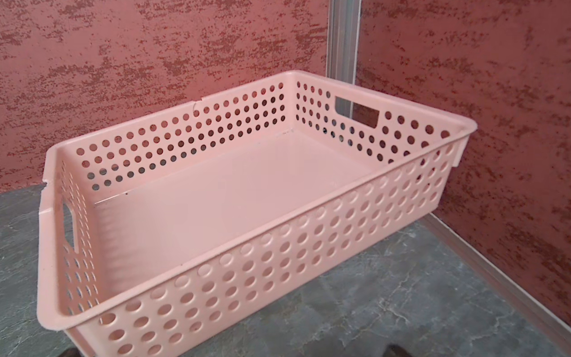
what is distance of the surface at 533,78 to the camera
Give it in cm. Round it. Say it as you would aloud.
Answer: Twenty-eight centimetres
Quick one: the surface at 392,189 or the surface at 102,173, which is farther out from the camera?
Answer: The surface at 102,173
Say the depth of the surface at 92,270. Give it in cm. Round it. Say it as you would aloud.
Answer: Twenty-three centimetres
Is the surface at 506,71 more than 10 centimetres from where the picture was taken? Write 1 for yes and 0 for no.
Answer: 1
How far is the surface at 102,173 located from the surface at 221,301? Give it in cm. Round it. Say it as you would aloud.
Answer: Twenty-five centimetres
